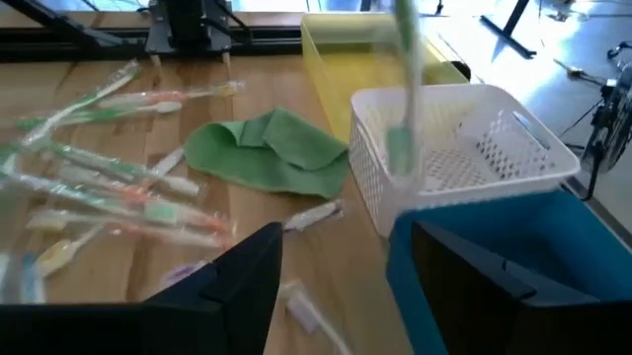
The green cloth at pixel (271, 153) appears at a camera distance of 0.376 meters.
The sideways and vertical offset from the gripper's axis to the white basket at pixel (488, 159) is 0.194 meters right and 0.062 meters down.
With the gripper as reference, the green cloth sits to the left.
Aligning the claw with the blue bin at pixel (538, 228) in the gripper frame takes 0.205 meters right and 0.104 meters down.
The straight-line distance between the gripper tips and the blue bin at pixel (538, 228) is 0.295 meters.
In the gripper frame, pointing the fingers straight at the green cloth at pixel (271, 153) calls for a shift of 0.071 meters left and 0.050 meters down.
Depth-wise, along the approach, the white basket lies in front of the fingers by 0.283 meters.
